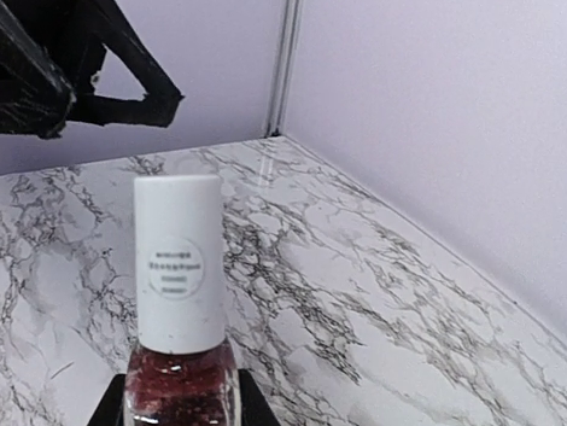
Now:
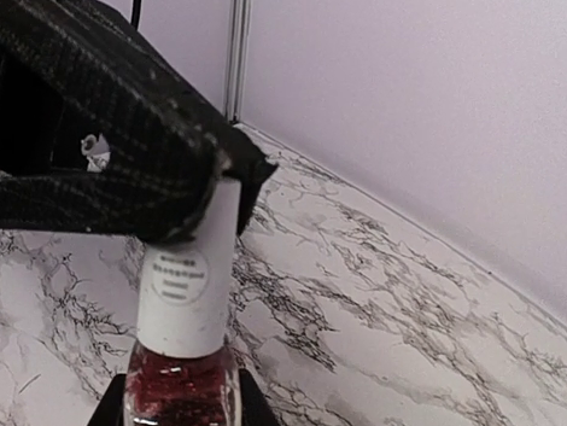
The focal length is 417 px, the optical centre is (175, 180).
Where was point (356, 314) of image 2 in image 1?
[384, 331]
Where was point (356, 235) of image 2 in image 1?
[389, 255]
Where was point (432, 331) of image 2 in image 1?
[455, 353]
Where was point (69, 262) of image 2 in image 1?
[108, 256]
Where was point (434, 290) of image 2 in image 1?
[461, 314]
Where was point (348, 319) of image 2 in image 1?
[375, 334]
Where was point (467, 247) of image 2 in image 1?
[495, 276]
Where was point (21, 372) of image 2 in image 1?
[54, 358]
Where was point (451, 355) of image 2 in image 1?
[472, 379]
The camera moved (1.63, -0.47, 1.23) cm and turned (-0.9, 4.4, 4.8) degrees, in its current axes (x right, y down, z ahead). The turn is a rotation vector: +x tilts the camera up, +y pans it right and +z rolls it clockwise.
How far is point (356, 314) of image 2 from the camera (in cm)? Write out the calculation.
Same point in image 1: (384, 331)
Lens distortion: too large to triangulate
Depth ≈ 43.1 cm
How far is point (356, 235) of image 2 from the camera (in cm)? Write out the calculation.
Same point in image 1: (389, 255)
Lens distortion: too large to triangulate
Depth ≈ 56.3 cm
